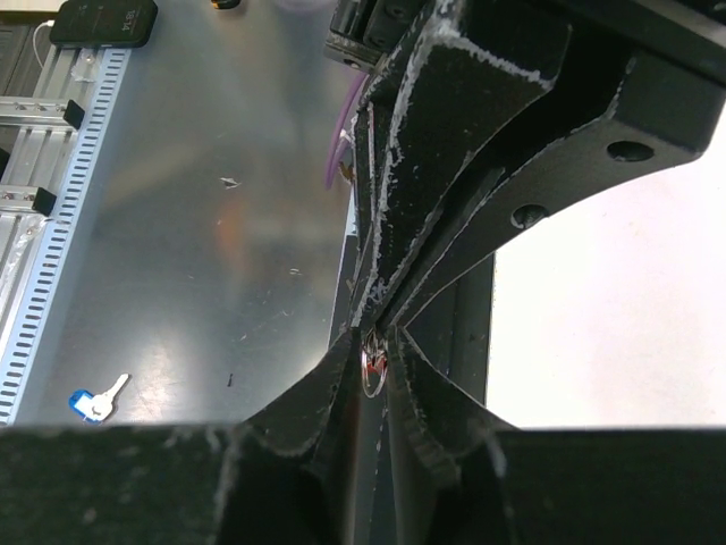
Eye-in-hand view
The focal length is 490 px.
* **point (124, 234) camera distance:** 59.2 cm
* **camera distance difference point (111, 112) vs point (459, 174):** 53.7 cm
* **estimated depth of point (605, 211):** 51.8 cm
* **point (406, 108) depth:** 9.7 cm
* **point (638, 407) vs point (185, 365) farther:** point (185, 365)
